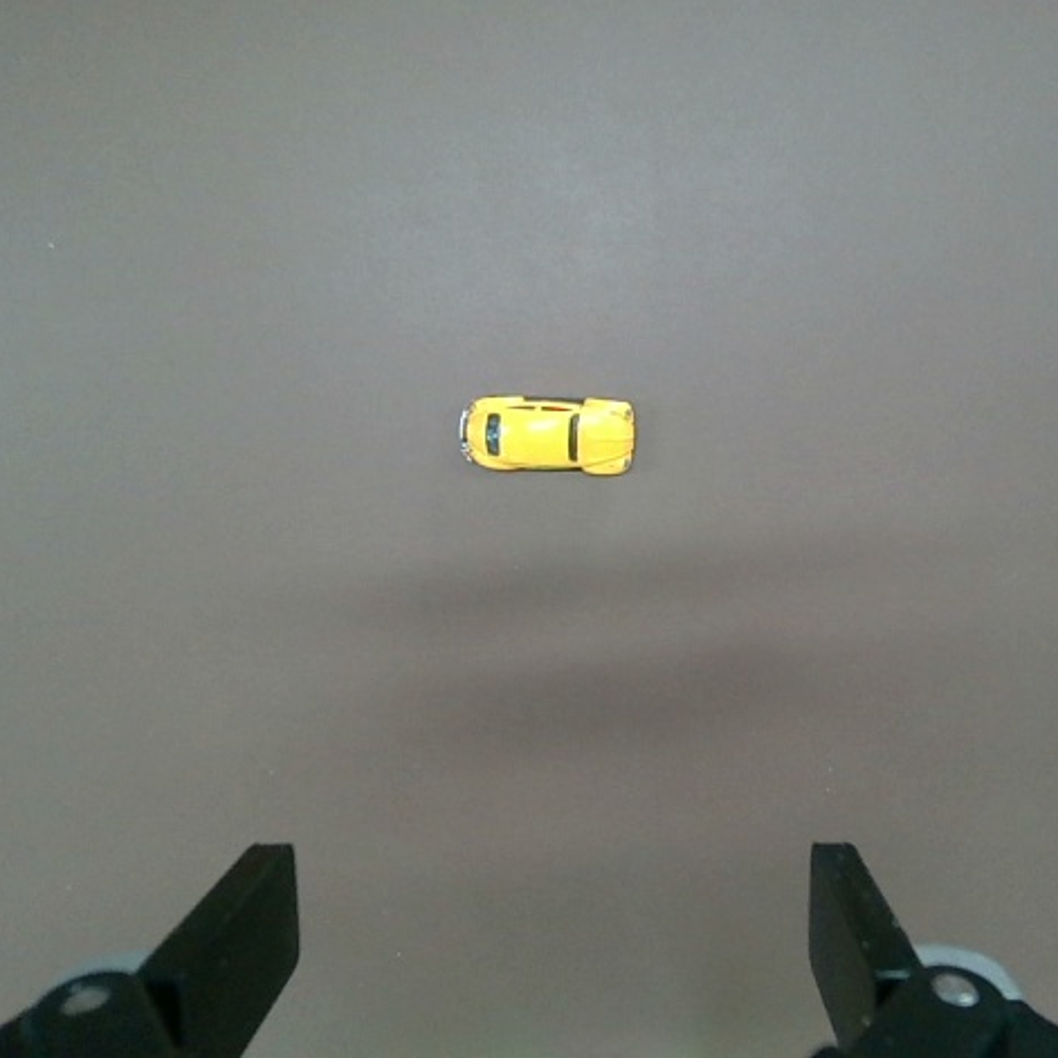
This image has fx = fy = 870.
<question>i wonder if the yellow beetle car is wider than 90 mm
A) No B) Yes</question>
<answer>A</answer>
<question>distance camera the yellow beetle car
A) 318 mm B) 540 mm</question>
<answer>B</answer>
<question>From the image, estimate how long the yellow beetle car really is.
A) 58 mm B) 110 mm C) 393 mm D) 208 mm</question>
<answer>B</answer>
